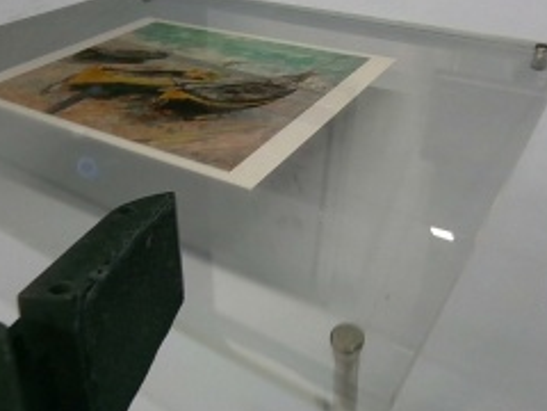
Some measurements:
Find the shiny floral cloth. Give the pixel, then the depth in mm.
I'd need a view that shows the shiny floral cloth, and this one doesn't.
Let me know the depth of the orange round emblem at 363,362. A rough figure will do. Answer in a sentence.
I can't find the orange round emblem in this picture.
Find the panel and give the pixel.
390,188
